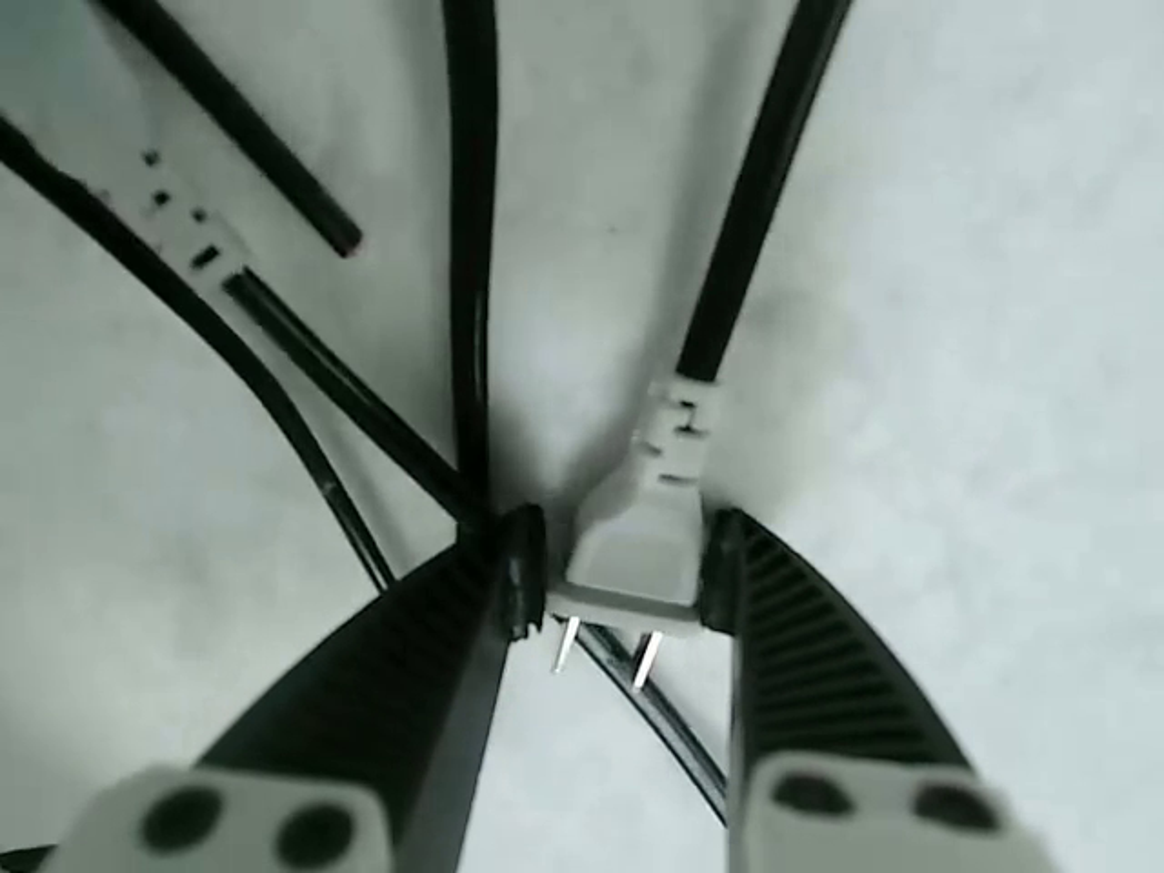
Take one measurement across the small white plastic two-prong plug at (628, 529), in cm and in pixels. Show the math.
Physical size ~ 1.8 cm
Opposite edges: (576, 525), (702, 535)
Size in the image = sqrt((702 - 576)**2 + (535 - 525)**2) = 126 px
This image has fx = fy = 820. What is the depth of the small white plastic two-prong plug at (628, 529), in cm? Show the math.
Distance from the camera = focal length * physical size / size in the image = 820 * 1.8 / 126 = 11.7 cm
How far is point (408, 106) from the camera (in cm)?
9.6
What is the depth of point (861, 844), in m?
0.068
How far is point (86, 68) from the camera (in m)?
0.096
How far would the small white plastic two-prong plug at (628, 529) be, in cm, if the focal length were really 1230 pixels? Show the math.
Distance from the camera = focal length * physical size / size in the image = 1230 * 1.8 / 126 = 17.6 cm
